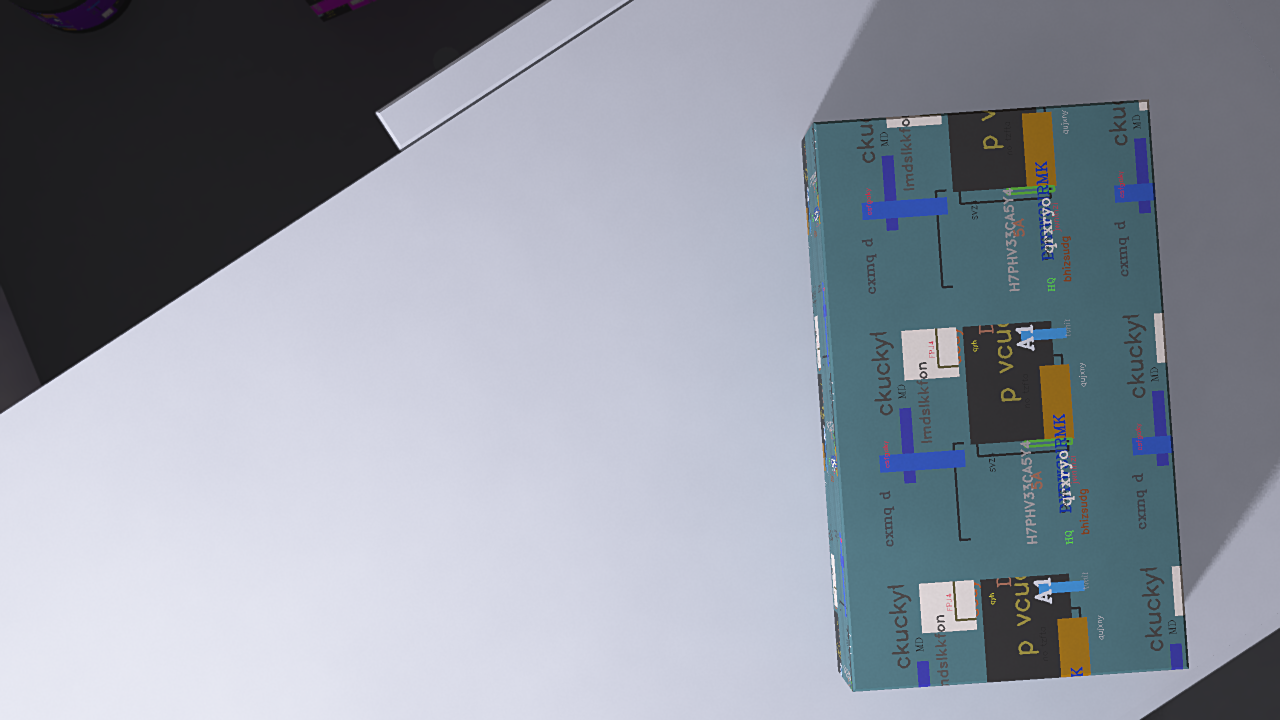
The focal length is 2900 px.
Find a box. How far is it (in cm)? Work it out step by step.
Pixel: (994, 396)
Endpoints: (974, 111), (1014, 680)
Span in the image = √((1014 - 974)² + (680 - 111)²) = 570 px
Physical span ≈ 16.5 cm
Depth = focal length × physical span / span in the image = 2900 × 16.5 / 570 = 83.9 cm
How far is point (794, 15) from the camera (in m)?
0.903
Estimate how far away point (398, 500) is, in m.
0.901
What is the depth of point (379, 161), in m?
1.509
